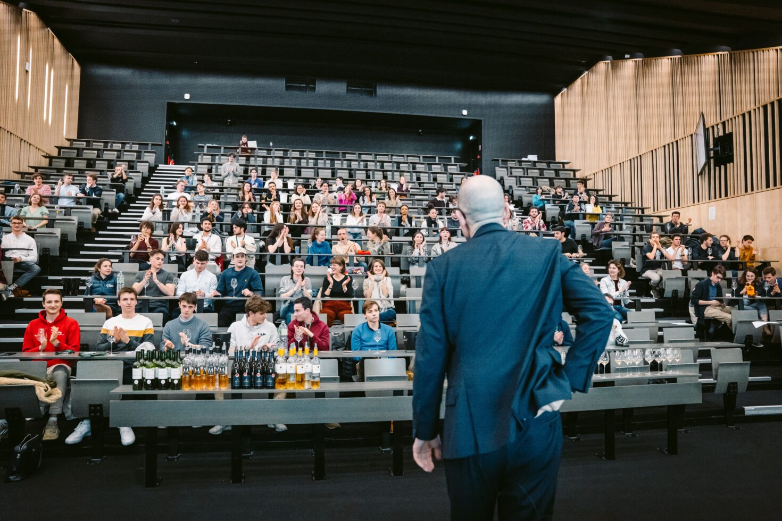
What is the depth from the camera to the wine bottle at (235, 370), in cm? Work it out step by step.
Edge pixels: (236, 347), (235, 389)
Physical size parallel to the image plane ≈ 24.7 cm
Size in pixels = sqrt((236 - 235)^2 + (389 - 347)^2) = 42 px
Focal length ≈ 550 px
Depth = focal length * physical size / size in pixels = 550 * 24.7 / 42 = 323.5 cm
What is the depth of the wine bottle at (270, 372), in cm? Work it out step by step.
Edge pixels: (269, 351), (269, 389)
Physical size parallel to the image plane ≈ 22.5 cm
Size in pixels = 389 - 351 = 38 px
Depth = focal length * physical size / size in pixels = 550 * 22.5 / 38 = 325.7 cm
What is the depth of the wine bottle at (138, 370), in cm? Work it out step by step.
Edge pixels: (137, 350), (137, 390)
Physical size parallel to the image plane ≈ 22.7 cm
Size in pixels = 390 - 350 = 40 px
Depth = focal length * physical size / size in pixels = 550 * 22.7 / 40 = 312.1 cm
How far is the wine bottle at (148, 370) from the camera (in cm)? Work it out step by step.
Edge pixels: (149, 350), (149, 389)
Physical size parallel to the image plane ≈ 22.5 cm
Size in pixels = 389 - 350 = 39 px
Depth = focal length * physical size / size in pixels = 550 * 22.5 / 39 = 317.3 cm
